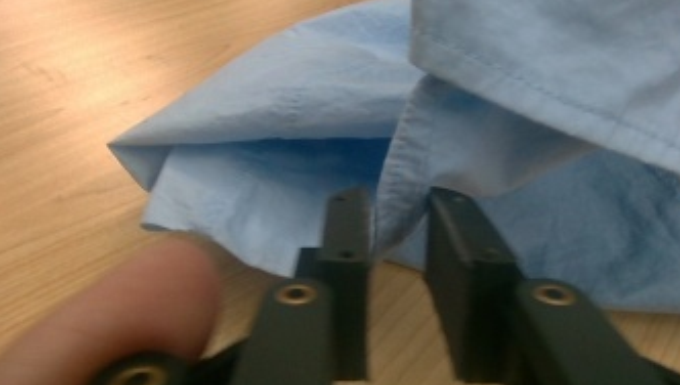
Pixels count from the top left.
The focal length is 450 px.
Operator: Work out how far the spot at (x=304, y=322) is from the camera's viewpoint. Report lengths in m.
Robot: 0.064 m.
Operator: Tell me the distance from the camera to the spot at (x=605, y=93). Report lengths in m.
Robot: That's 0.096 m.
Operator: Depth estimate for the spot at (x=322, y=367), please. Report lengths in m.
Robot: I'd say 0.055 m.
Operator: In three-dimensional space, how far apart are the spot at (x=109, y=33) and the spot at (x=322, y=367)? Report lengths in m.
Robot: Roughly 0.281 m in a straight line.
Operator: Is the spot at (x=7, y=297) nearer the camera than the spot at (x=109, y=33) is? Write 1 for yes and 0 for no.
Robot: 1
Operator: What's the depth to the spot at (x=289, y=97)? Report lengths in m.
Robot: I'd say 0.157 m.
